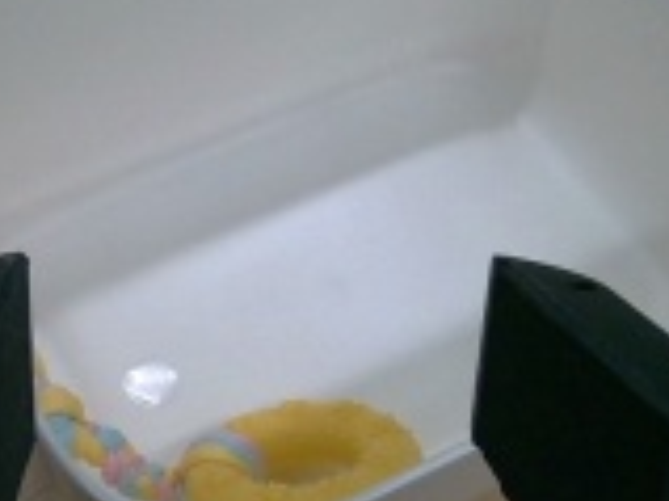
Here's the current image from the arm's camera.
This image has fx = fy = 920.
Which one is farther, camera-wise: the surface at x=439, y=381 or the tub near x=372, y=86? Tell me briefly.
Looks like the tub near x=372, y=86.
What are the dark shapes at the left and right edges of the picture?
They are most likely the fingers of your own gripper.
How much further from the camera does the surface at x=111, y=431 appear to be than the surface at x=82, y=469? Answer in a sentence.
That's about 144 millimetres.
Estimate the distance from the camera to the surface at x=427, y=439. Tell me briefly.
Estimated at 321 millimetres.
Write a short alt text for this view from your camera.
A yellow ring with a pastel braided rope lies in a white bin, seen between two dark gripper fingers.
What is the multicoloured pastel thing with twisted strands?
A braided rope
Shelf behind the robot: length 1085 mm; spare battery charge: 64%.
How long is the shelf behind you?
The shelf behind me is 1085 mm long.
